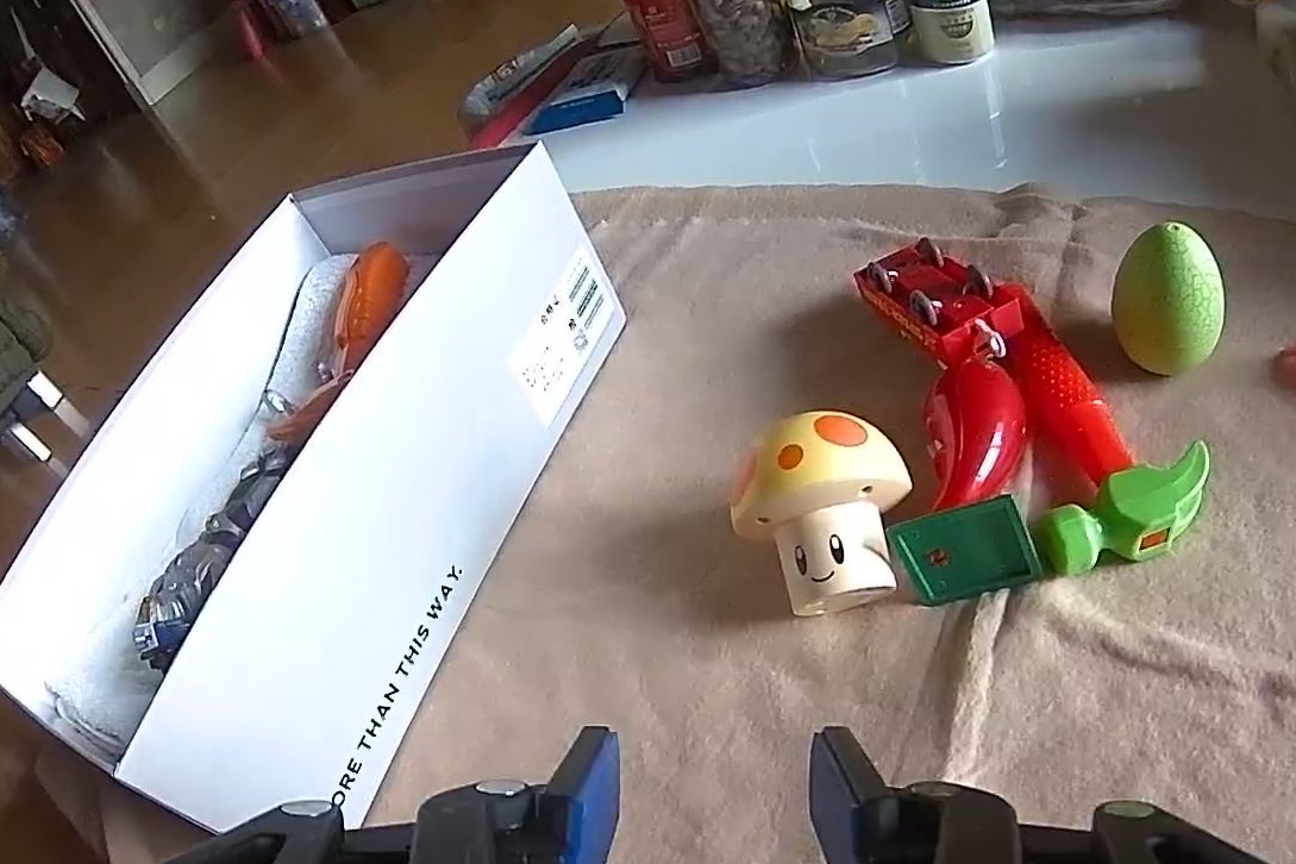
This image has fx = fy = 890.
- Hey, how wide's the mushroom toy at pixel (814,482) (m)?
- 0.053 meters
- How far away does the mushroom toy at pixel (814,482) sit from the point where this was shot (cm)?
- 29.4 centimeters
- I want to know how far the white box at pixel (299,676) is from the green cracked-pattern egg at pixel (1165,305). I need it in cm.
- 36.0 centimeters
